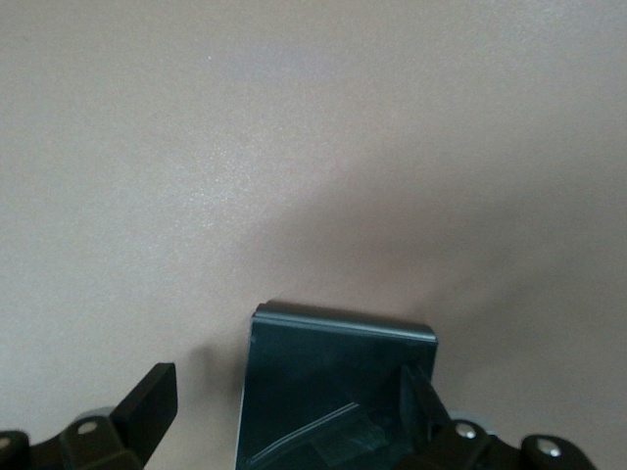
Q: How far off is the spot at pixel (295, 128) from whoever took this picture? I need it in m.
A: Around 0.157 metres
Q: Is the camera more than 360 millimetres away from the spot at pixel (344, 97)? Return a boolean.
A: False
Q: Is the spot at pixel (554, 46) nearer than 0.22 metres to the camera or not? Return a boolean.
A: True
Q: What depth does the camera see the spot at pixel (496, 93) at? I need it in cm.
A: Around 15.1 centimetres
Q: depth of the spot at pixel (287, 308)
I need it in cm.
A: Around 15.7 centimetres
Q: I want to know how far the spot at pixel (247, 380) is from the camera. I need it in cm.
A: Around 15.0 centimetres
